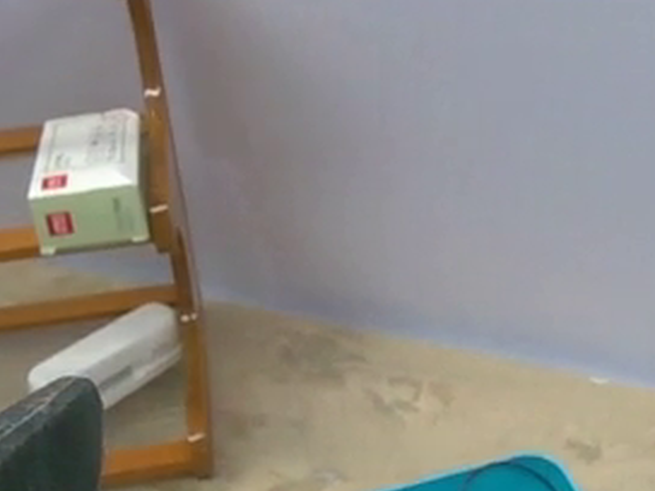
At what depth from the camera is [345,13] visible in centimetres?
63.6

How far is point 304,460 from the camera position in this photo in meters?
0.644

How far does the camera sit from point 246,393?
70.2 centimetres

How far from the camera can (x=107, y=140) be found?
1.965ft

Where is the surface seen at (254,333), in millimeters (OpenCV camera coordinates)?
(-51, 64, 757)

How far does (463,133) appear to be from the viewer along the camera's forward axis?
64.5cm

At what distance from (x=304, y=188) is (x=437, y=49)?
5.79 inches

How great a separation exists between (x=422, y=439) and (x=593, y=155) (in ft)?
0.671

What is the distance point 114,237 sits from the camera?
1.832 feet

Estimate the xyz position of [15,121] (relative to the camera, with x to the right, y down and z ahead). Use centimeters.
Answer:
(-22.9, -9.1, 80.2)

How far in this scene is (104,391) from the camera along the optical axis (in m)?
0.664

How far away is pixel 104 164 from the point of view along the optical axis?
1.871 feet

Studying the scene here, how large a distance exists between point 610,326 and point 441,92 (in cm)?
19.0

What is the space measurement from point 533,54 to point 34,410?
20.15 inches

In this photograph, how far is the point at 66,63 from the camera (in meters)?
0.760

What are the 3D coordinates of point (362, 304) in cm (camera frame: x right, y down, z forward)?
(2.6, 4.3, 75.2)
